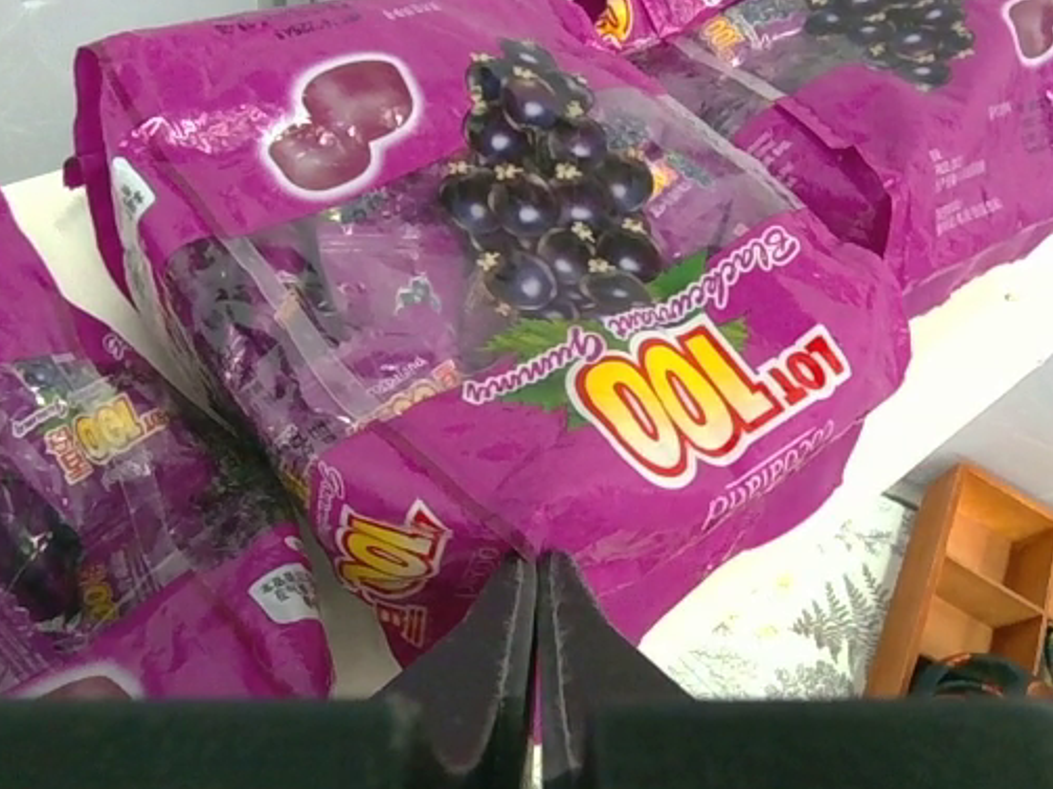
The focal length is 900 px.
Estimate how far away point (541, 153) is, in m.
0.198
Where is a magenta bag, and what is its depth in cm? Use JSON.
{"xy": [547, 346], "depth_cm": 17.0}
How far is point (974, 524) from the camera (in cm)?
69.8
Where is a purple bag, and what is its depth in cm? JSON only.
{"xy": [917, 88], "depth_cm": 24.3}
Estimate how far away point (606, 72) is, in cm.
22.3
